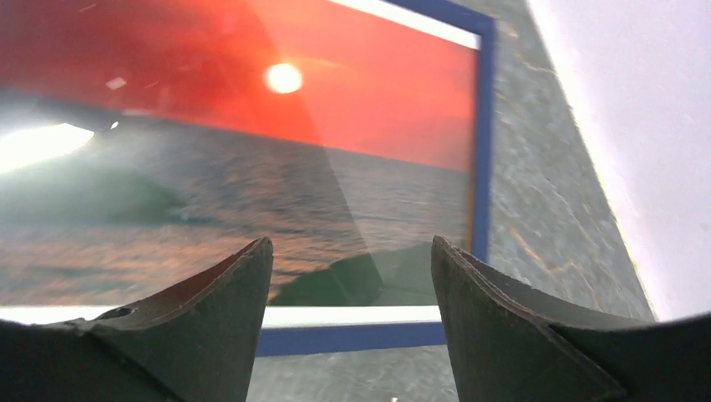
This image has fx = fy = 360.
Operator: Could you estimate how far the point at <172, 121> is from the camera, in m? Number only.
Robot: 0.271
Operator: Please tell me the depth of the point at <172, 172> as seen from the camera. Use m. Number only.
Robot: 0.270
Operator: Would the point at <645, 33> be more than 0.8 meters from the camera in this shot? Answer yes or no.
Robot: no
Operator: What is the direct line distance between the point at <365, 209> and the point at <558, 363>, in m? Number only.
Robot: 0.275
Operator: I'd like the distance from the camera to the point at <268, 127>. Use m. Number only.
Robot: 0.299
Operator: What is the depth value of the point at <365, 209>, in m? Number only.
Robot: 0.331
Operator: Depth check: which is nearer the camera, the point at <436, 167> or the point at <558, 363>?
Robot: point at <558, 363>
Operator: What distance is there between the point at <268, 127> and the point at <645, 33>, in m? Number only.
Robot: 0.401
